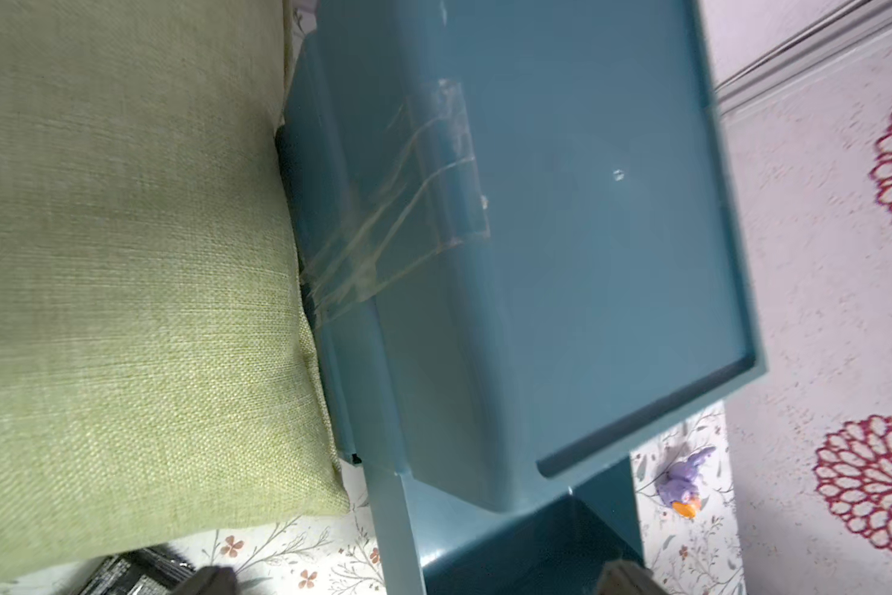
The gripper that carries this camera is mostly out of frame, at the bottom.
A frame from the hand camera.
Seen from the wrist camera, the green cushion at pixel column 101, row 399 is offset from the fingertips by 12.9 centimeters to the left.
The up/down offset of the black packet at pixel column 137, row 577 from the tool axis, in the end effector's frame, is 14.0 centimeters down.
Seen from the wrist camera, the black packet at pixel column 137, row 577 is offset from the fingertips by 18.0 centimeters to the left.
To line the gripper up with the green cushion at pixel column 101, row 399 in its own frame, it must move 0.2 centimeters up.
